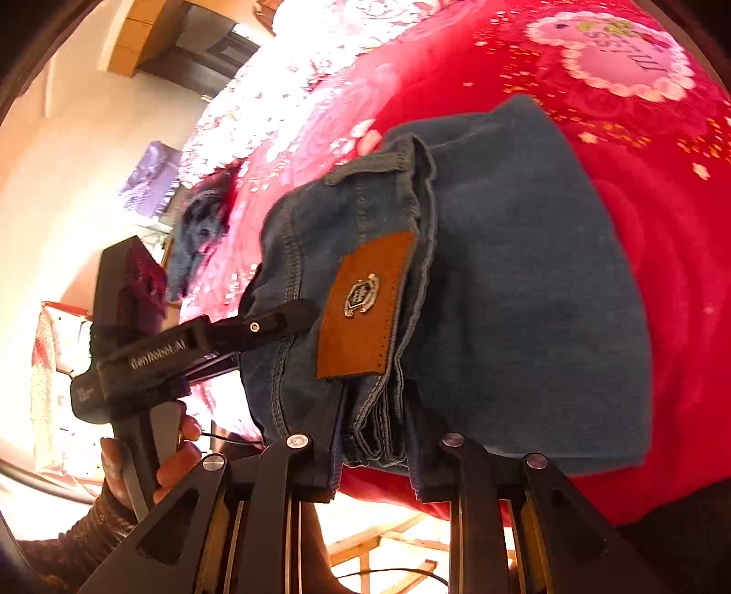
Input: How far from the camera would you say the jeans at (502, 273) is?
Output: 12.5 centimetres
Input: I want to know how far the jeans at (502, 273) is from pixel (560, 226).
Output: 4.1 centimetres
Input: pixel (205, 236) further from lens than pixel (319, 244)
Yes or no?
Output: Yes
